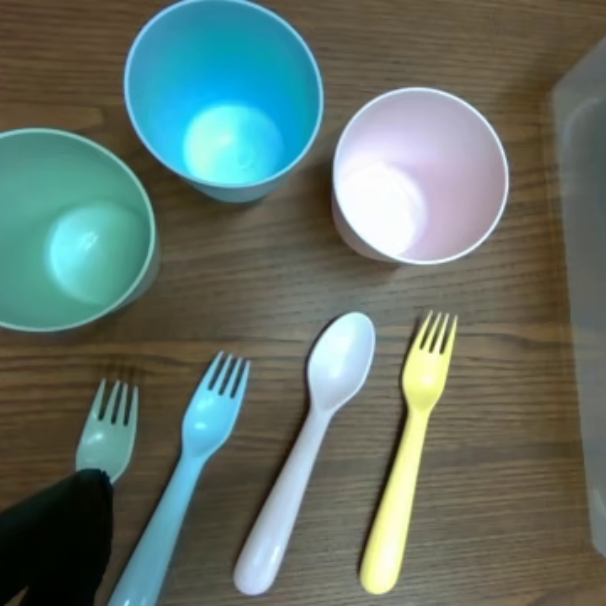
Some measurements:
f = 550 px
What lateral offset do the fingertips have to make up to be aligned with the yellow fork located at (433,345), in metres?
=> 0.029m right
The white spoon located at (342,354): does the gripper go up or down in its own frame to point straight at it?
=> down
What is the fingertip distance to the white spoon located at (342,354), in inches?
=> 8.0in
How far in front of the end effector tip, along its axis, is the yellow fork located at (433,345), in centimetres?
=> 20.5cm
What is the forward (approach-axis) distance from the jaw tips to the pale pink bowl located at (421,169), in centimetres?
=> 22.8cm
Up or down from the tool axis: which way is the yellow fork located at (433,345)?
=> down
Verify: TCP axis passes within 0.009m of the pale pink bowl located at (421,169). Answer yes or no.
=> no
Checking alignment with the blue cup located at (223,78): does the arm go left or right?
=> left
